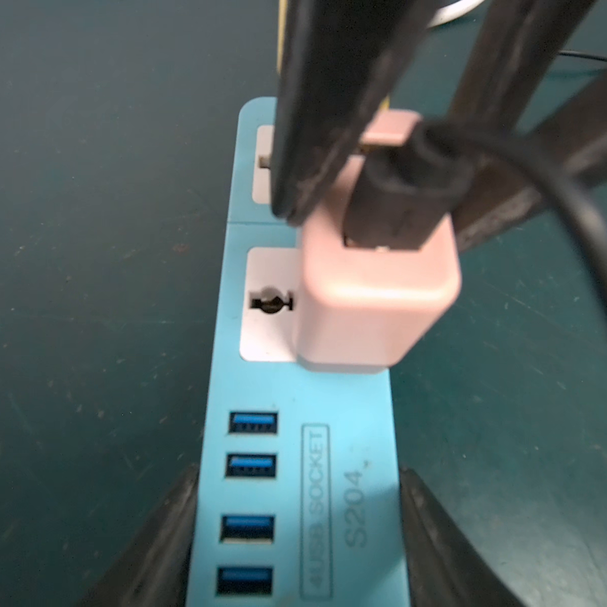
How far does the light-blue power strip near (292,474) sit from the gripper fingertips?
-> 0.013 metres
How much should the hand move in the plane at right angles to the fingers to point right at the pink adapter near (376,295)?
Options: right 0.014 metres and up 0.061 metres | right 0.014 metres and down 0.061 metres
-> right 0.014 metres and up 0.061 metres
